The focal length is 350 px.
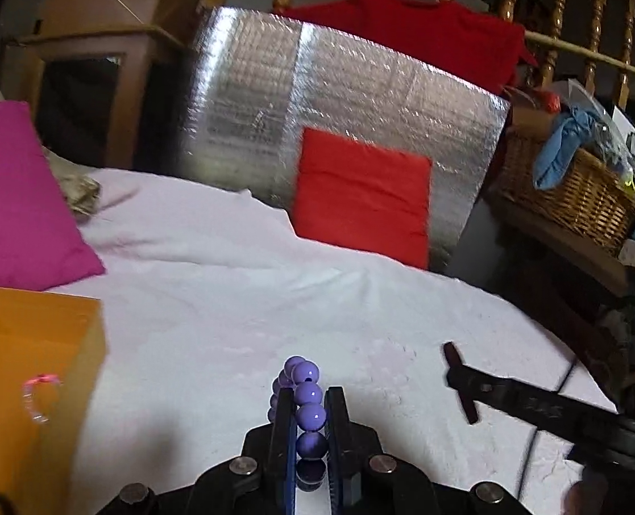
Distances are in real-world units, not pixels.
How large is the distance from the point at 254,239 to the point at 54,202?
14.36 inches

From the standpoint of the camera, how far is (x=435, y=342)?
1.664 feet

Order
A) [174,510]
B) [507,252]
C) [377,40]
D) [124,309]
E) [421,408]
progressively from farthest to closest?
[507,252]
[377,40]
[124,309]
[421,408]
[174,510]

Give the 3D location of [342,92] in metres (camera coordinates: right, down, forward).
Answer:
(0.078, -0.509, 0.983)

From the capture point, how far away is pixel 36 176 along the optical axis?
0.385 m

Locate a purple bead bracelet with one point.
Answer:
(308,396)

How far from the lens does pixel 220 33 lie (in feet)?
2.876

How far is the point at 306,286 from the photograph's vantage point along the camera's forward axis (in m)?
0.580

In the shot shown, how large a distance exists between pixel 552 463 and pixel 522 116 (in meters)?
0.948

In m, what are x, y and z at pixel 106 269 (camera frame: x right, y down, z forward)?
(-0.333, 0.009, 0.483)

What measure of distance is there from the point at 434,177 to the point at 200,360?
985mm

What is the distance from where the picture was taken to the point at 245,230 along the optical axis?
654mm

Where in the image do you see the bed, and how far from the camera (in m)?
(249,282), 0.543 m

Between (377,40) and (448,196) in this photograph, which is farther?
(448,196)

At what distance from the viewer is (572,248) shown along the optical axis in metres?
0.721

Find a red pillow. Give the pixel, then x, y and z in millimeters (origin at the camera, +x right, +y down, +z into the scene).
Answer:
[362, 191], at (126, -184, 955)

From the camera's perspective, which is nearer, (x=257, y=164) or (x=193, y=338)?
(x=193, y=338)

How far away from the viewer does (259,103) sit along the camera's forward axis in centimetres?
98.2

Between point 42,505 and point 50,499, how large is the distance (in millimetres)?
14

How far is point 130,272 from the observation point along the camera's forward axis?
490 millimetres
